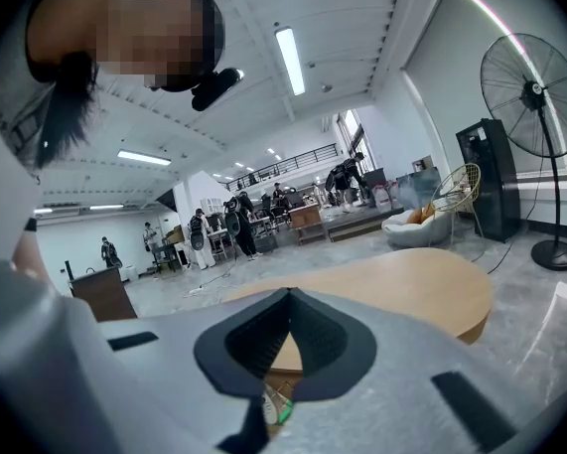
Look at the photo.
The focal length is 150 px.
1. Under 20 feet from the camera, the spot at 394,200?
yes
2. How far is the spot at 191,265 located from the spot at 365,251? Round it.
roughly 14 feet
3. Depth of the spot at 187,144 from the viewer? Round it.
roughly 9 feet
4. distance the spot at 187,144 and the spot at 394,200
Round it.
roughly 15 feet
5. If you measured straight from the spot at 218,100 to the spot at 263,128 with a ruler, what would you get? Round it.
roughly 4 feet
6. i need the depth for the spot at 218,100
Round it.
roughly 6 feet
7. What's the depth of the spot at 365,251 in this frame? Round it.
roughly 6 feet
